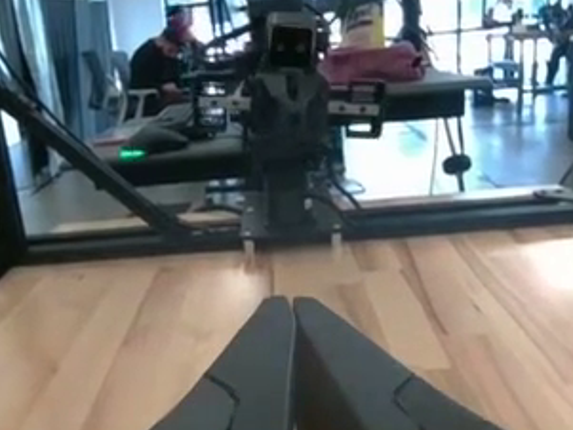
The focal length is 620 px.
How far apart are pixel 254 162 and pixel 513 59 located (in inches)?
167.50

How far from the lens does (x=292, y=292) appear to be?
2.077 feet

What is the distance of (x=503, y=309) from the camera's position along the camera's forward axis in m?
0.568

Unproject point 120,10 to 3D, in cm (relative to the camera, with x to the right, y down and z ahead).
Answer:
(-124.1, -152.4, 453.3)

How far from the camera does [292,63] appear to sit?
1.987 feet

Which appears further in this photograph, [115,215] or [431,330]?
[115,215]

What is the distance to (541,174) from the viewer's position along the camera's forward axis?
11.124ft

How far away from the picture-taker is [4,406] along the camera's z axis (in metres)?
0.461

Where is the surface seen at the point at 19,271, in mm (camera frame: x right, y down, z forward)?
(-331, 70, 742)

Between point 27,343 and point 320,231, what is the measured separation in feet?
1.168

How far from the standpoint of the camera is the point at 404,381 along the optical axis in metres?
0.075

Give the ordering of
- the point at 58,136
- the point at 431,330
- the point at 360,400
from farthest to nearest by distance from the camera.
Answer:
the point at 58,136 → the point at 431,330 → the point at 360,400

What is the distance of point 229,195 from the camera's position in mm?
959

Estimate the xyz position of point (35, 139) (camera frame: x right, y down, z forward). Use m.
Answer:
(-0.323, -0.096, 0.769)

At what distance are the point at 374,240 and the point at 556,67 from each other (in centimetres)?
421.8

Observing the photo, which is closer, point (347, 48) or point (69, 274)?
point (69, 274)

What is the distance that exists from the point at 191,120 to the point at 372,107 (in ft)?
2.221

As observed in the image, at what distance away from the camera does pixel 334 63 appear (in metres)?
1.160

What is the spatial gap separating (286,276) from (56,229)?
1.187ft

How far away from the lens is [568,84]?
4366 millimetres

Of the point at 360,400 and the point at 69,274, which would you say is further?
the point at 69,274

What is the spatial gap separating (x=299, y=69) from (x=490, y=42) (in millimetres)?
4308

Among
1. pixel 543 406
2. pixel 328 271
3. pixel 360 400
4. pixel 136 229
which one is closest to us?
pixel 360 400
